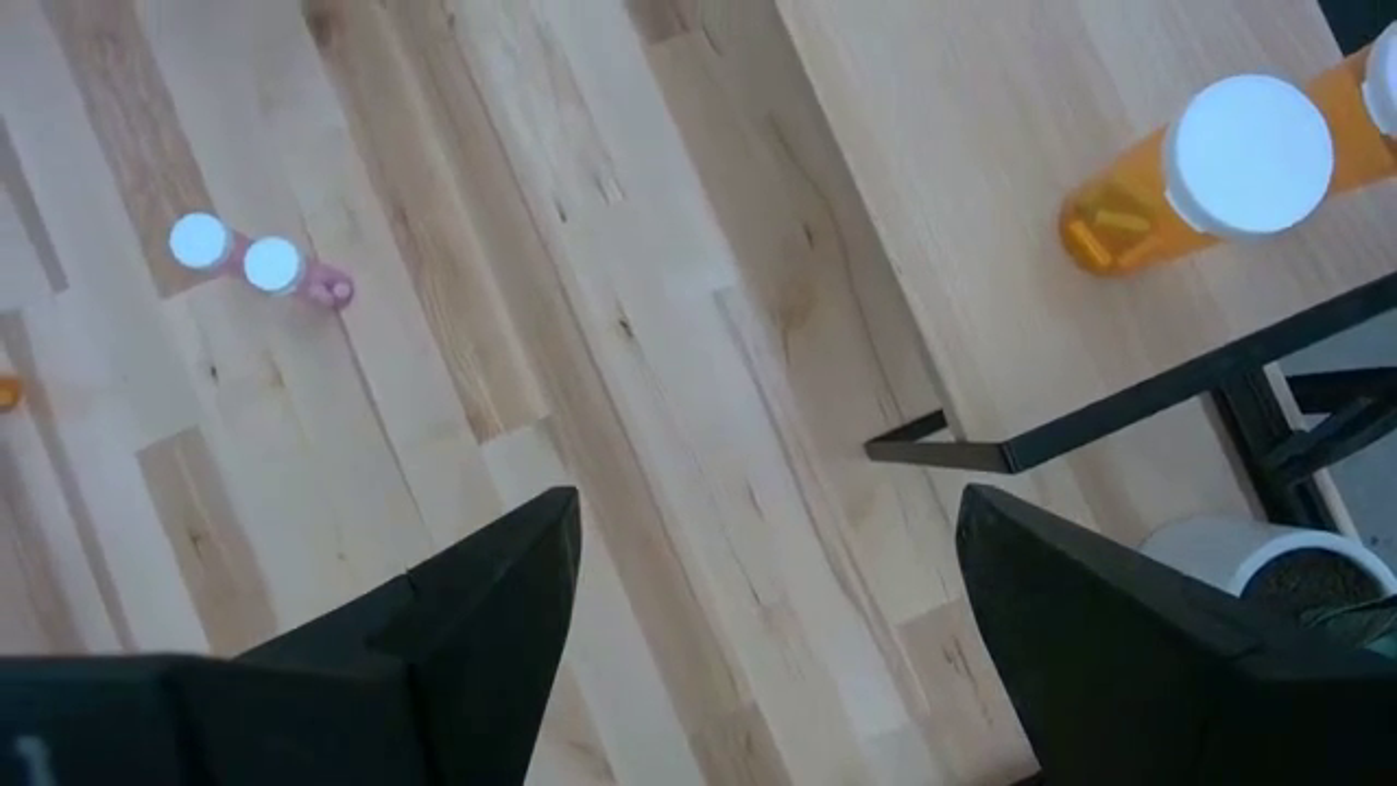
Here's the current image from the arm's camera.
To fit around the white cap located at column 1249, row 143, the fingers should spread 0.046 m.
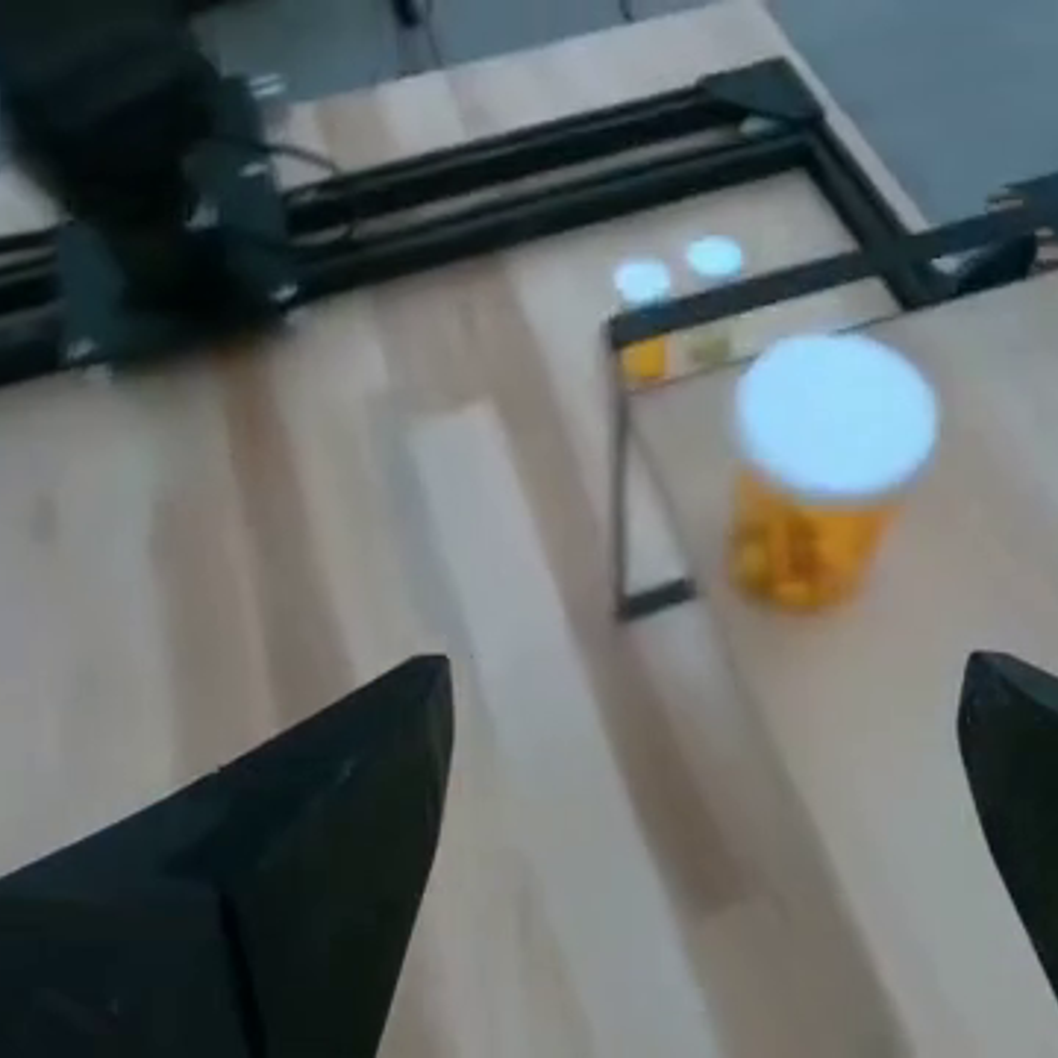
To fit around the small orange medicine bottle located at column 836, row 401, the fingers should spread 0.038 m.
